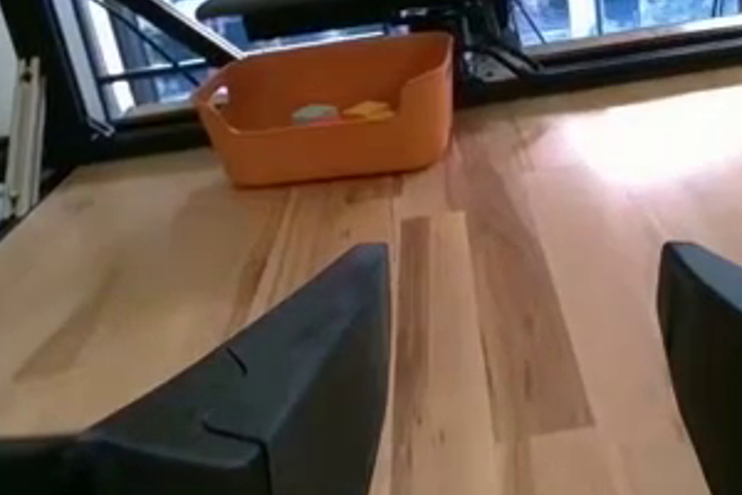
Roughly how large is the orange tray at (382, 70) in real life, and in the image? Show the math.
Physical size ~ 19.3 cm
Opposite edges: (203, 124), (452, 98)
Size in the image = sqrt((452 - 203)**2 + (124 - 98)**2) = 250 px
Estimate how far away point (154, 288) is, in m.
0.509
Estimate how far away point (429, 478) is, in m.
0.326
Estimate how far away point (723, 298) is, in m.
0.086
